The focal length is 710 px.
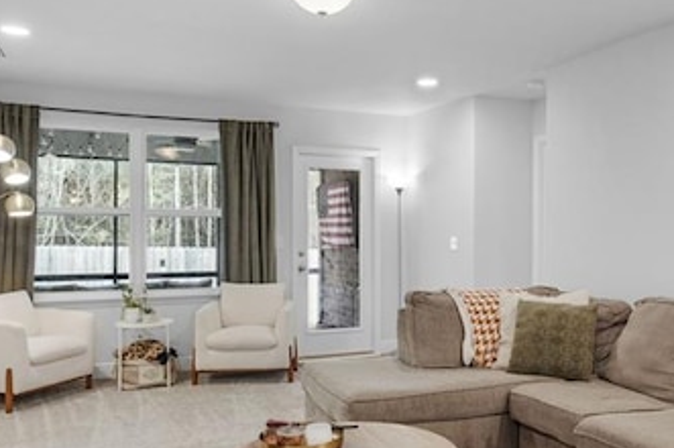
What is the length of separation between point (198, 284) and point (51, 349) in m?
1.62

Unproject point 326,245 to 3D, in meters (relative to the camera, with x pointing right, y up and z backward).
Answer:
(-0.09, -0.22, -7.33)

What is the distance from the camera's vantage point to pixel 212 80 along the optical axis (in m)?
6.02

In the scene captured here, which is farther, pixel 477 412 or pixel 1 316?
pixel 1 316

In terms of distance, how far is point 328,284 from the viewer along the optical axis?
7361mm

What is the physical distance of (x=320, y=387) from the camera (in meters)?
3.93

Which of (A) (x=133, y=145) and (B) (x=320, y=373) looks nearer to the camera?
(B) (x=320, y=373)

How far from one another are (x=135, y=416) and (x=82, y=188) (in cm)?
237

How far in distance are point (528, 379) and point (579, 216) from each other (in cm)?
141

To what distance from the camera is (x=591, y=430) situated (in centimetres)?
288

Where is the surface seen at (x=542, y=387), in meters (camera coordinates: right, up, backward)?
(1.06, -0.85, -3.56)

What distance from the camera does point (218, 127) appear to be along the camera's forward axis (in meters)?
6.83

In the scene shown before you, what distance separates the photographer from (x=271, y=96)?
21.8 ft

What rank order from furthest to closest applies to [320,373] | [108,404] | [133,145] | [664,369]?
[133,145] > [108,404] > [320,373] > [664,369]

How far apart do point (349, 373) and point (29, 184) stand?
368 cm

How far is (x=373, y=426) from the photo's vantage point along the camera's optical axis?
9.47 feet

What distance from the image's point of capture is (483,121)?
621 cm

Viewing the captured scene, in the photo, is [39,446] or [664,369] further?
[39,446]

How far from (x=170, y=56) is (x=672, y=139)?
134 inches

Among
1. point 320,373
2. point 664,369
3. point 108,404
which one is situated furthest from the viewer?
point 108,404

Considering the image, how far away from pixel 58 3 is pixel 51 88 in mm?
2527

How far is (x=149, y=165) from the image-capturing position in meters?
6.74

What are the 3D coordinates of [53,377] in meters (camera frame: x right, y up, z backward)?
(-2.05, -1.14, -5.53)
